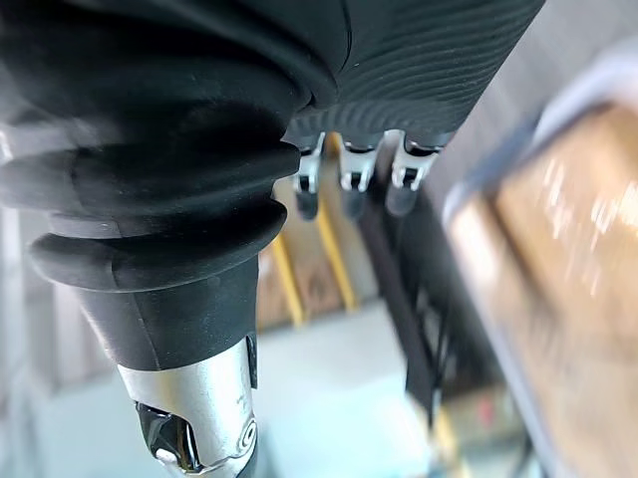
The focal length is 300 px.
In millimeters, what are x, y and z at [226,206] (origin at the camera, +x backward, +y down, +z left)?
(-65, -10, 18)

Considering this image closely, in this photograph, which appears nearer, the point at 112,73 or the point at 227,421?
the point at 112,73

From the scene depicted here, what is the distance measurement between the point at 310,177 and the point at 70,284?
112 millimetres

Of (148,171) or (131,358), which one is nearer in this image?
(148,171)

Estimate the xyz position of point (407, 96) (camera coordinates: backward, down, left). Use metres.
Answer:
(-0.081, -0.042, -0.026)

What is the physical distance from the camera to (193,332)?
7.6 centimetres

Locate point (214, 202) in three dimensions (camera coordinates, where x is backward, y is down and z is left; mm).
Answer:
(-62, -10, 20)

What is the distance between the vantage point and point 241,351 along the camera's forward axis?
0.297ft

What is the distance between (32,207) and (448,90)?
0.319ft

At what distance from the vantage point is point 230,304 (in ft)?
0.260

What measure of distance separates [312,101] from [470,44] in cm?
3.5

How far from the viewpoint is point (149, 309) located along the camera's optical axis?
0.068m

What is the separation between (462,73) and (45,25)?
0.082 metres

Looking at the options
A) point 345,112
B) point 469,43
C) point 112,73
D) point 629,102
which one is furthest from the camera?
point 629,102

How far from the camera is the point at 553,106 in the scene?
0.877ft

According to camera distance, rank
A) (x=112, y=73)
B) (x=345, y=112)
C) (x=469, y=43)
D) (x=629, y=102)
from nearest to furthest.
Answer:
(x=112, y=73)
(x=469, y=43)
(x=345, y=112)
(x=629, y=102)

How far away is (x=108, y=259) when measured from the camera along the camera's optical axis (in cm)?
5.7

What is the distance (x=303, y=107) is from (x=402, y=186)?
115 mm

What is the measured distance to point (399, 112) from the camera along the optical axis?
9.0cm

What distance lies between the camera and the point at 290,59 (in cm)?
5.2

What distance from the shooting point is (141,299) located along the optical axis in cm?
6.7

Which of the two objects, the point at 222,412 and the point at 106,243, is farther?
the point at 222,412
